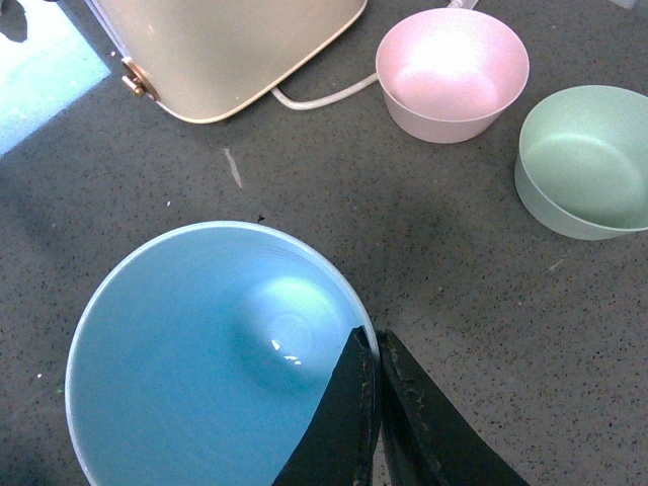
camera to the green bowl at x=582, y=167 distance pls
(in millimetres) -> 309 mm.
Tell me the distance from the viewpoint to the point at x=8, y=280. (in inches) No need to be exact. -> 13 in.
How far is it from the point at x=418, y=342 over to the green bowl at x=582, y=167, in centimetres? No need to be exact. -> 19 cm.
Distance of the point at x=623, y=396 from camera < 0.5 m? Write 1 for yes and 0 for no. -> 1
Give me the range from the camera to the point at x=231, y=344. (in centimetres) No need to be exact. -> 16 cm.
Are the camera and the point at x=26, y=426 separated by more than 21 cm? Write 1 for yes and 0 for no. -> 1
